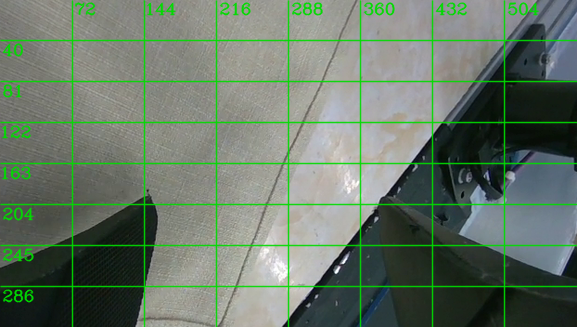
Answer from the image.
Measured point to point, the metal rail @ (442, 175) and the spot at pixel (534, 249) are 36.5 cm apart.
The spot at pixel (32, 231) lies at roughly 13.1 cm from the camera.
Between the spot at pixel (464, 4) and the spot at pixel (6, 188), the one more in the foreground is the spot at pixel (6, 188).
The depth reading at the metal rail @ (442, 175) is 33.5 cm.
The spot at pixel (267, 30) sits 18.1 cm from the camera.
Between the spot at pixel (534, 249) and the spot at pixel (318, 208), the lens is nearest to the spot at pixel (318, 208).
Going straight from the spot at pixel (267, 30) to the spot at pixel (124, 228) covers 11.1 cm.
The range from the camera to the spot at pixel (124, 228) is 11.2 cm.
